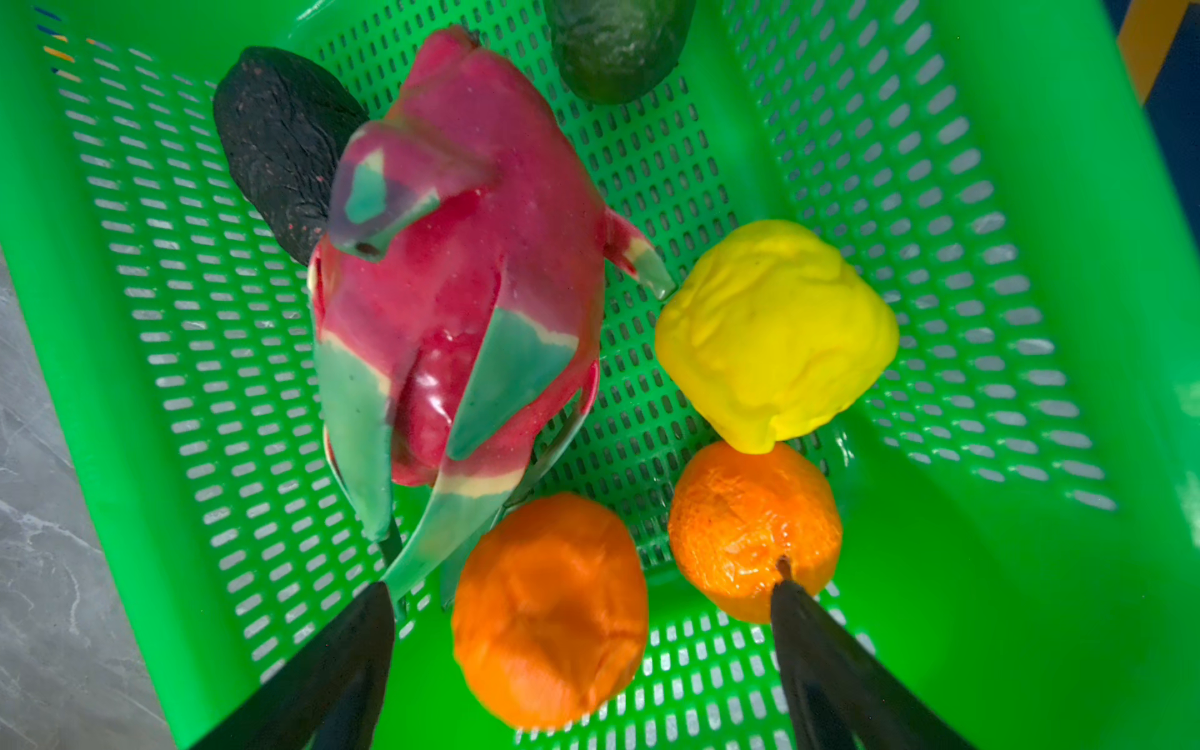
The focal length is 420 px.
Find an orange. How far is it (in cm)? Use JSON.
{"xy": [552, 607], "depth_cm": 14.7}
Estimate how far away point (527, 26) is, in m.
0.192
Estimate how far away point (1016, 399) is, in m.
0.107
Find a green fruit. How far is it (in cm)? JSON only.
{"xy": [619, 40], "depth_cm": 13.8}
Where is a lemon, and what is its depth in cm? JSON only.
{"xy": [777, 337], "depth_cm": 11.7}
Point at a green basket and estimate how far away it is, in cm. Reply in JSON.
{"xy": [939, 129], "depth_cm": 10.1}
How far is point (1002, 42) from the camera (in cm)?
8.6
